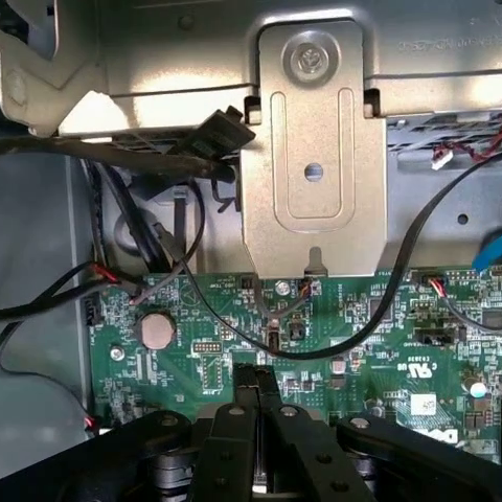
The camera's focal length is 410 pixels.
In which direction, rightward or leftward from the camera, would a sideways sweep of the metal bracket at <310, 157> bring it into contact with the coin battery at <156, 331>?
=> leftward
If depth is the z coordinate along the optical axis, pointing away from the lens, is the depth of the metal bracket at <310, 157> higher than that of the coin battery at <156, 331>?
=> no
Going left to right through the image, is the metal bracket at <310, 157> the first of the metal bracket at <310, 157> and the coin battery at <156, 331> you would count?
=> no
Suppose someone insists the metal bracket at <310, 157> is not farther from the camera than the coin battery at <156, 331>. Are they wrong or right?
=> right
